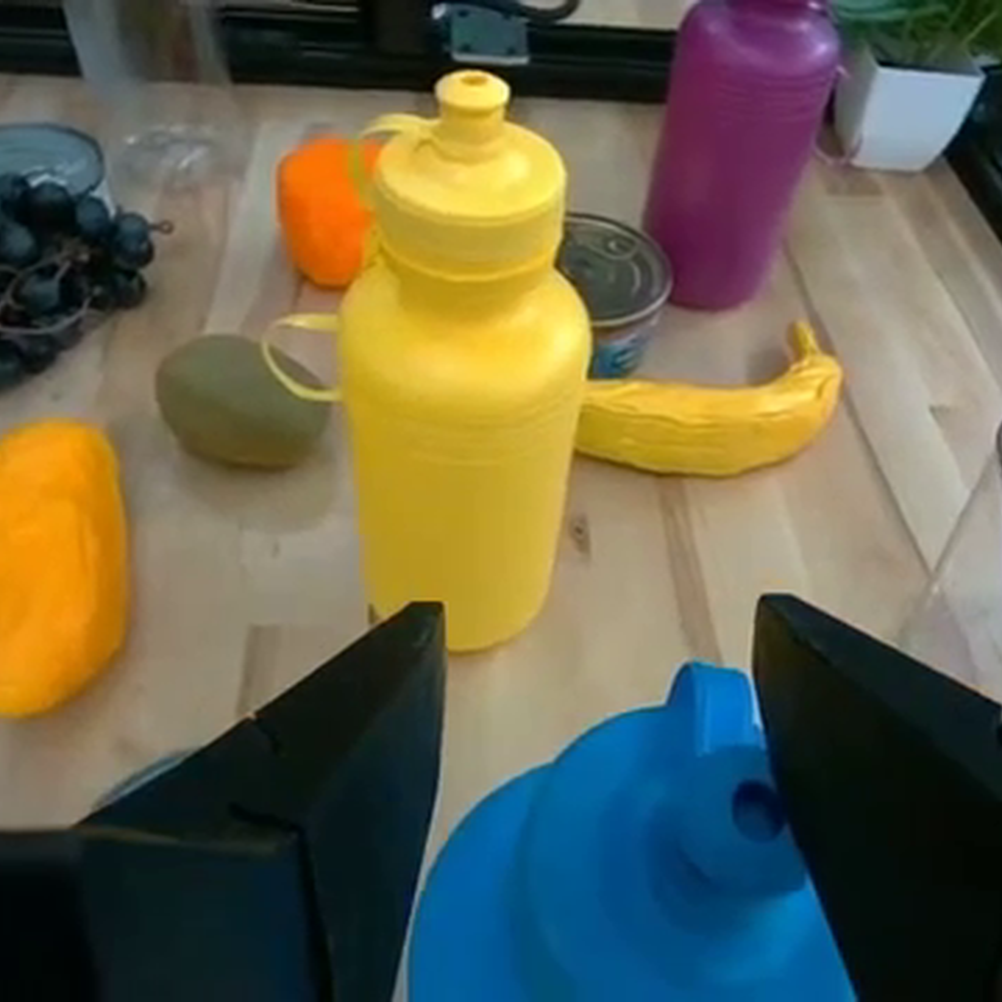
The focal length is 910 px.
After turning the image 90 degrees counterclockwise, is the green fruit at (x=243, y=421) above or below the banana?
below
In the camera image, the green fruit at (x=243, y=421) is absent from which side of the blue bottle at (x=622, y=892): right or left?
right
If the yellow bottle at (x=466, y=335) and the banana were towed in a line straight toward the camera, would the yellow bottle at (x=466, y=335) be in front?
yes
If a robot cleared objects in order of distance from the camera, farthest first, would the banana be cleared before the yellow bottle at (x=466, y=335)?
yes
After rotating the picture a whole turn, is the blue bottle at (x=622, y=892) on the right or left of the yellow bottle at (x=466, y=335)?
right
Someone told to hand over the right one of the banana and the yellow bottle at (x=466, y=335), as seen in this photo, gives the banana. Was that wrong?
no
